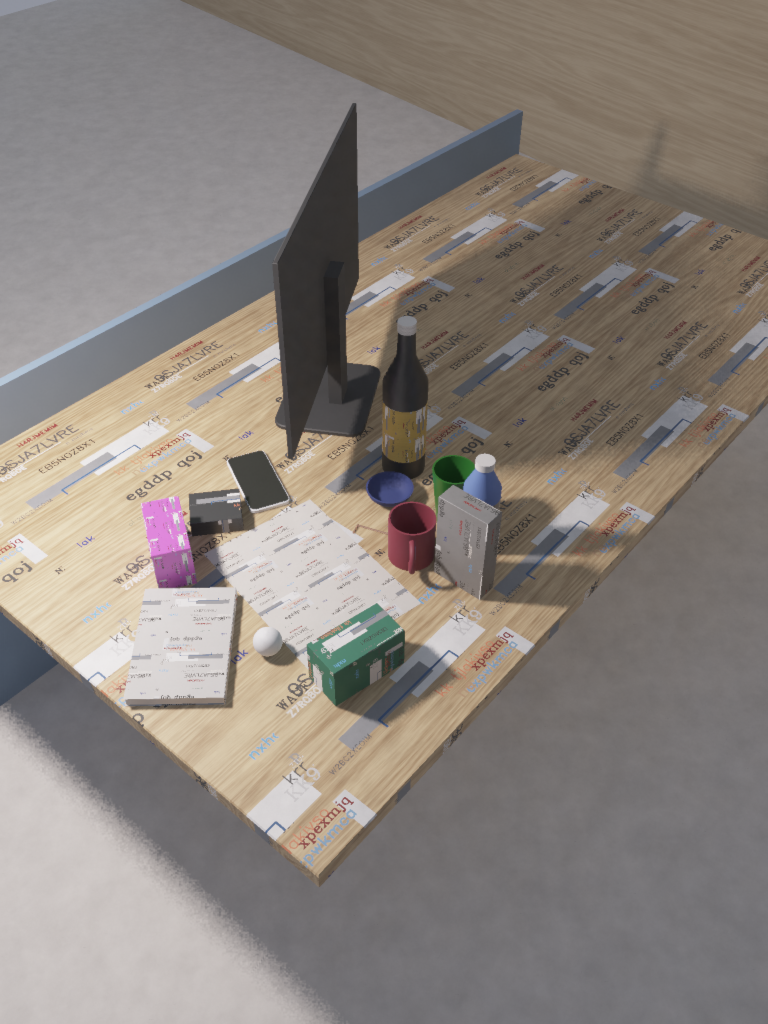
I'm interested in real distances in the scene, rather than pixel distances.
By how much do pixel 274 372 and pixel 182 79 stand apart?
11.012ft

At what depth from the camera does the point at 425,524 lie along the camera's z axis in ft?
5.150

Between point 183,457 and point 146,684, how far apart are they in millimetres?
509

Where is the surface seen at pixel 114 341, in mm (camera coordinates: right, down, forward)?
(-516, -327, 1867)

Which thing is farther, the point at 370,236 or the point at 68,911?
the point at 370,236

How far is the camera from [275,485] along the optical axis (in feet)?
5.526

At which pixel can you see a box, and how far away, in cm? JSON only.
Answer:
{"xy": [168, 543], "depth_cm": 148.2}

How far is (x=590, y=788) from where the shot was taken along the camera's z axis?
195.6cm

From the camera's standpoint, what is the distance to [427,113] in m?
4.394

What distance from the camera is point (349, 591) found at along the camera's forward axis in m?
1.521

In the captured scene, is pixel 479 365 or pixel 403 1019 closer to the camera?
pixel 403 1019

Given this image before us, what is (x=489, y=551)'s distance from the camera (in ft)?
4.746

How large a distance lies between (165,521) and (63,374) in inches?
18.58

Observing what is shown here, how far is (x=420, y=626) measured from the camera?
4.827 feet

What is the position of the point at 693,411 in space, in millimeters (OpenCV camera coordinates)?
(589, -191, 1853)

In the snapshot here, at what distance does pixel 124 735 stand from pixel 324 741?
0.863m

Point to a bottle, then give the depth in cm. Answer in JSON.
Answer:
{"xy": [405, 406], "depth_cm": 159.6}

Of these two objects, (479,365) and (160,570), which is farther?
(479,365)

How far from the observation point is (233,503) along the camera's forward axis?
161.9cm
